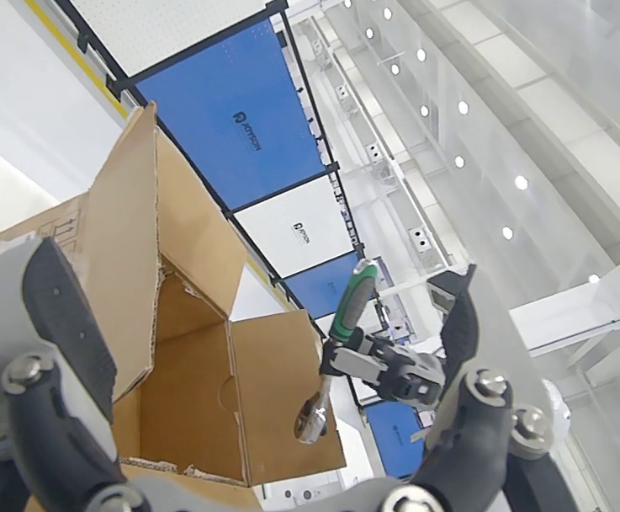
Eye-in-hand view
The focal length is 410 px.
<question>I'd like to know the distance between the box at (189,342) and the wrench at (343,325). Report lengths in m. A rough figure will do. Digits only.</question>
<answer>0.3</answer>
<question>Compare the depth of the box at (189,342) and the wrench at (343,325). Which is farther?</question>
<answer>box</answer>
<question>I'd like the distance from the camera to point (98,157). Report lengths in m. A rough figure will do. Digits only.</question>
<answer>1.9</answer>
